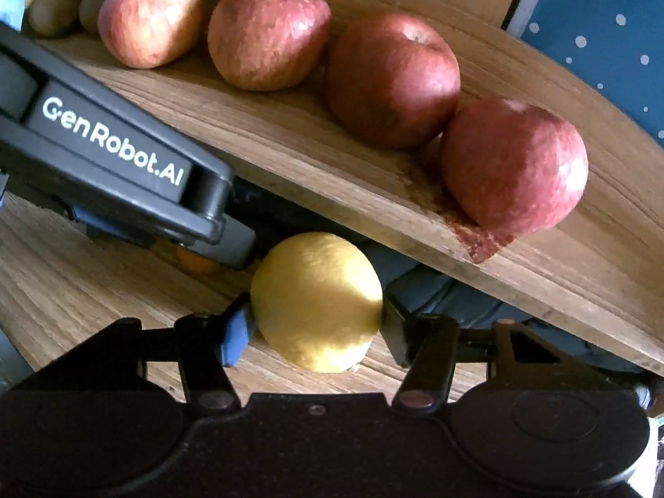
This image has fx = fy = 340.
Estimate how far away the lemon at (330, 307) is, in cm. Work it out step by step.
Actual span: about 5.0 cm
Edges: (257, 270), (377, 331)
Apparent span = sqrt((377 - 257)^2 + (331 - 270)^2) = 135 px
Distance from the camera = focal length * actual span / apparent span = 340 * 5.0 / 135 = 12.6 cm
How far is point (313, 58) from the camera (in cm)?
15.5
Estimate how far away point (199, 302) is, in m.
0.163
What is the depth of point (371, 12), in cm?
16.7
